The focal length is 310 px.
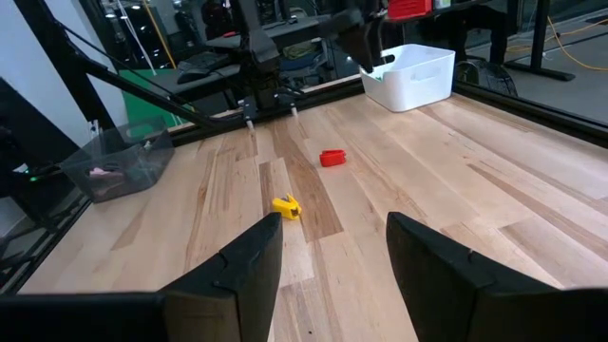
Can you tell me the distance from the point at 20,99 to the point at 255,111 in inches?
102.96

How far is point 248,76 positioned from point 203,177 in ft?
0.884

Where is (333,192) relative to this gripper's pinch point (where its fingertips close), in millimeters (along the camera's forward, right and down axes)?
(297, 22, 10)

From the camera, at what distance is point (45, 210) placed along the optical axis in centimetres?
267.1

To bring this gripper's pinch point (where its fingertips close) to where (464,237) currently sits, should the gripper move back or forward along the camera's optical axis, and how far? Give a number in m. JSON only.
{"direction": "forward", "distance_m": 0.180}

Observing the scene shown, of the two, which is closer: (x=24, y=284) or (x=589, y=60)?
(x=24, y=284)

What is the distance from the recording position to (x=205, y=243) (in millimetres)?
376

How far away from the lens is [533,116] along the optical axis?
445 millimetres

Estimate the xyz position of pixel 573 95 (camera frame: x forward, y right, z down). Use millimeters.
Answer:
(2203, 1915, -548)

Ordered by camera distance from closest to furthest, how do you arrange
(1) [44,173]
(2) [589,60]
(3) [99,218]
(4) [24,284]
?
(4) [24,284], (3) [99,218], (1) [44,173], (2) [589,60]

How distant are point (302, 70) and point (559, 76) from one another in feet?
7.364

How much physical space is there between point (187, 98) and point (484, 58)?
10.831 ft

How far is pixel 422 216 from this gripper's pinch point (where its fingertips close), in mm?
246

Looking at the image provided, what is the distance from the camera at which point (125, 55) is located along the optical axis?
358.4 centimetres

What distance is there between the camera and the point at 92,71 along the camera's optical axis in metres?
0.619

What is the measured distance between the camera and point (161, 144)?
0.634 meters

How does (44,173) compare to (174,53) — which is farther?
(174,53)

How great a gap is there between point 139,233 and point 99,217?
0.430 ft

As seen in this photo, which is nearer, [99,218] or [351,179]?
[351,179]

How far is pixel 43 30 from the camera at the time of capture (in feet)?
1.879

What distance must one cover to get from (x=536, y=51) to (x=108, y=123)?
336.9cm

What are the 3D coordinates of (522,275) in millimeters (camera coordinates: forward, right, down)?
(63, 44, 22)

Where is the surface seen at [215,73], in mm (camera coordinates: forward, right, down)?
(1097, -338, -350)

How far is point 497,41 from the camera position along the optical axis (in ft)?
9.309

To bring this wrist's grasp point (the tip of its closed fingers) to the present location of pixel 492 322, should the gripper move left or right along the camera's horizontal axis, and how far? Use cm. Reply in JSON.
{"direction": "right", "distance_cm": 2.2}

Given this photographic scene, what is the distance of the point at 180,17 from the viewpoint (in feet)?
11.583

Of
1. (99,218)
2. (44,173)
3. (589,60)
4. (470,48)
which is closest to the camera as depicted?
(99,218)
